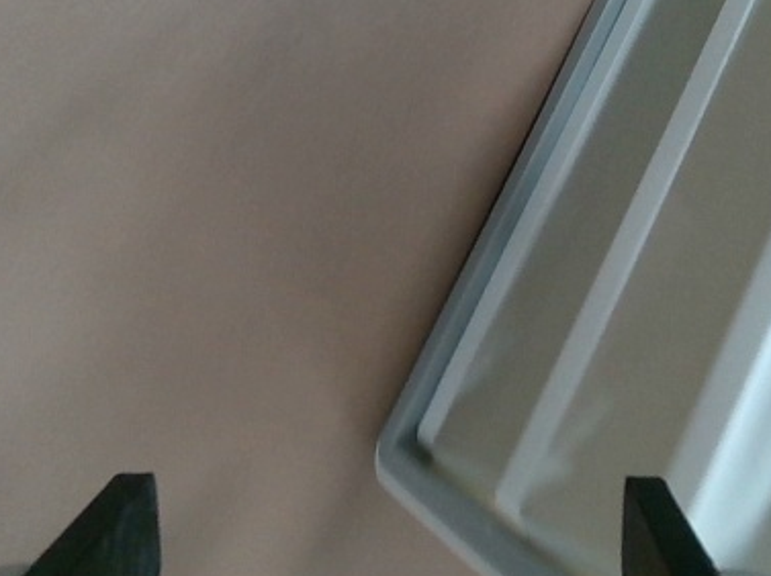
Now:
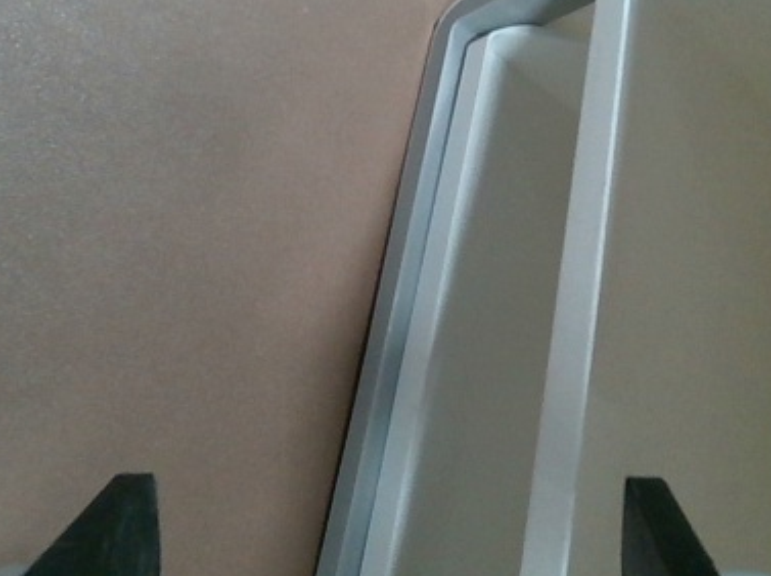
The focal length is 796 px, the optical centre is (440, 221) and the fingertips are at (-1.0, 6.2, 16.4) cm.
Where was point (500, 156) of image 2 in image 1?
[668, 14]
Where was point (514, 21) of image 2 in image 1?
out of view
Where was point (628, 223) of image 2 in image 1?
[738, 80]
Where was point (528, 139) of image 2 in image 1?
[694, 5]
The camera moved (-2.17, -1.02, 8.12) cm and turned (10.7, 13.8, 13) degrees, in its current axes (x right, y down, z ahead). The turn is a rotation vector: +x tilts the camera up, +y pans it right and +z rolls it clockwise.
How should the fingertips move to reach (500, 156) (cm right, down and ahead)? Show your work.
Match in image 1: (668, 14)
Lens distortion: small
Corrected for the turn = (668, 14) rotated by (-10.7, -13.8, -13) degrees = (435, 149)
Parallax in x = 435 - 500 = -65 px
Pixels from centre = 435 - 440 = -5 px
Depth = (focal length * move right - pixels from centre * move ahead) / parallax = (796 * (-2.17) - (-5) * 8.12) / (-65) = (-1727.32 - (-40.6)) / (-65) = -1686.72 / (-65) = 25.9 cm
Right of the camera = (x - centre x) * depth / focal length = (500 - 440) * 25.9 / 796 = 2.0 cm
Down from the camera = (y - centre y) * depth / focal length = (156 - 221) * 25.9 / 796 = -2.1 cm
Offset = (right, down, depth) - fingertips = (2.0, -2.1, 25.9) - (-1.0, 6.2, 16.4) = (3.0, -8.3, 9.5) cm
Between the fingers? no
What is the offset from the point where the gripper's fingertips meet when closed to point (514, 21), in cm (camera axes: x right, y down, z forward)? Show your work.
Match in image 1: out of view, so can't triangulate
Depth ~ 28.5 cm
Right of the camera = (x - centre x) * depth / focal length = (514 - 440) * 28.5 / 796 = 2.6 cm
Down from the camera = (y - centre y) * depth / focal length = (21 - 221) * 28.5 / 796 = -7.2 cm
Offset = (right, down, depth) - fingertips = (2.6, -7.2, 28.5) - (-1.0, 6.2, 16.4) = (3.6, -13.4, 12.1) cm
Between the fingers? no
